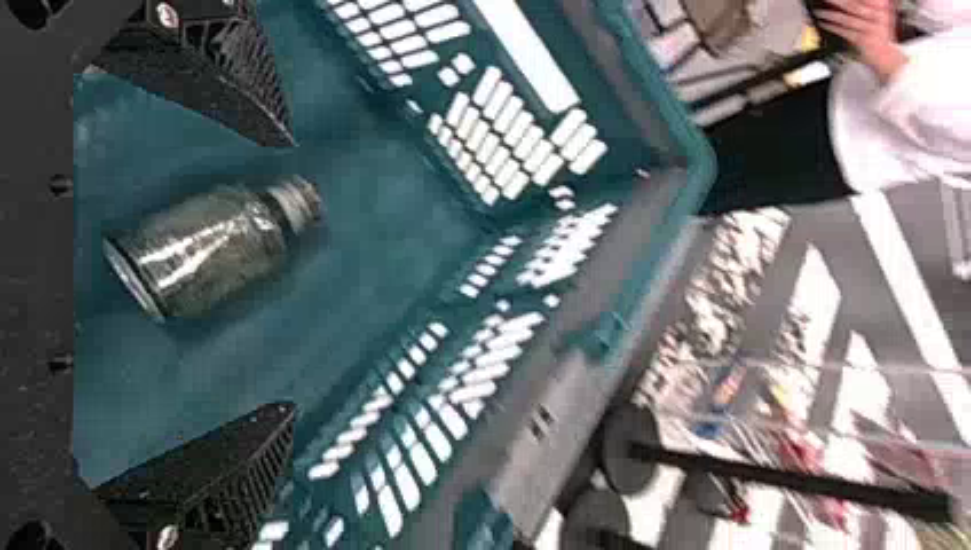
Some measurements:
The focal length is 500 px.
Before I do anything, I need to know how wide the bottle at column 211, row 253 is.
The width across the bottle at column 211, row 253 works out to 6.2 cm.
